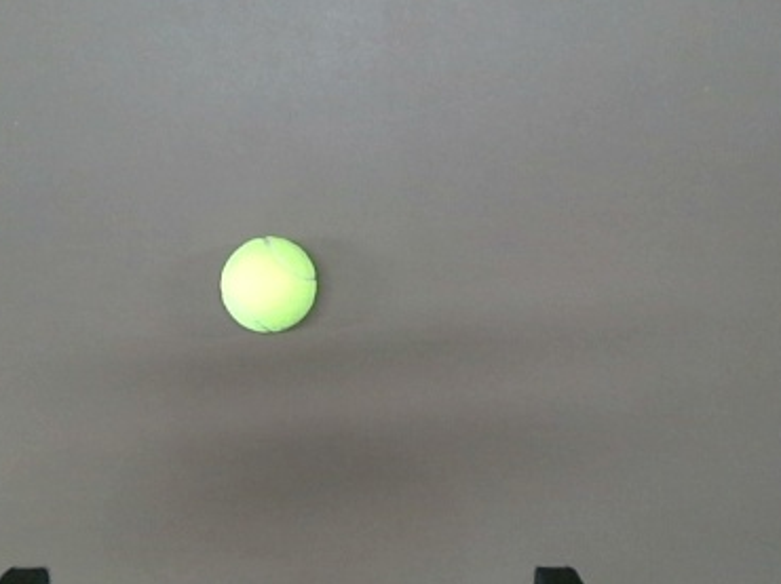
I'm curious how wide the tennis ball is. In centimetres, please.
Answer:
6.3
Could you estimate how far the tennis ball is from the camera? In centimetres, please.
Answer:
55.1
